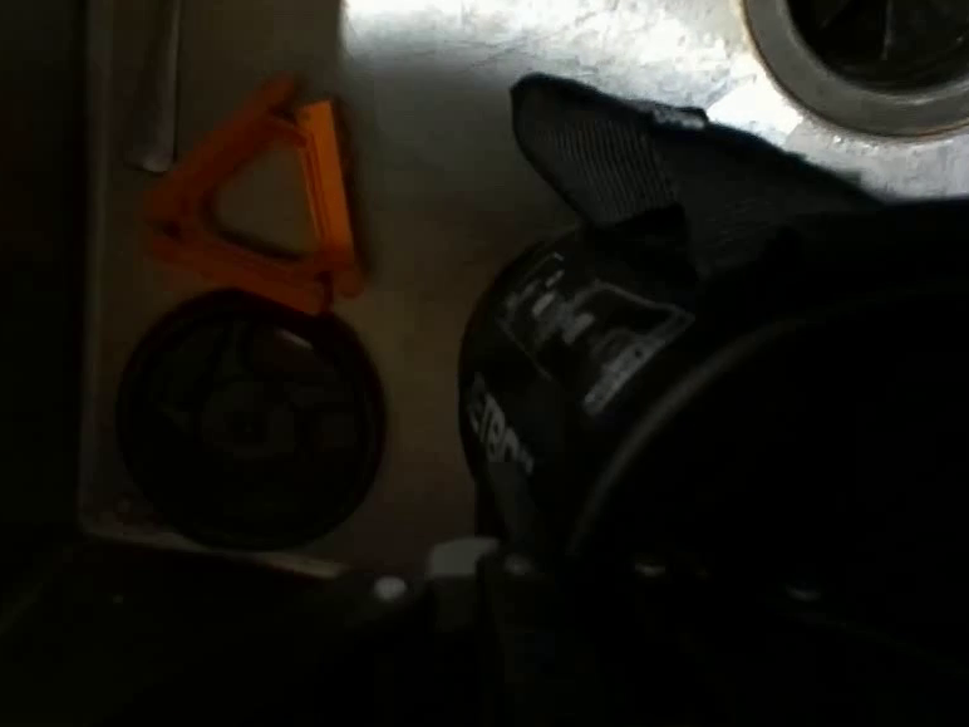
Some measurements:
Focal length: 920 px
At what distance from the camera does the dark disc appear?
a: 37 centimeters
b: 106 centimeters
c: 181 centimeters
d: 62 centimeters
a
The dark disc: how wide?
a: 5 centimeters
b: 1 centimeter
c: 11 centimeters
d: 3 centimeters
c
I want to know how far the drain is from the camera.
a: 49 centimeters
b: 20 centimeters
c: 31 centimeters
c
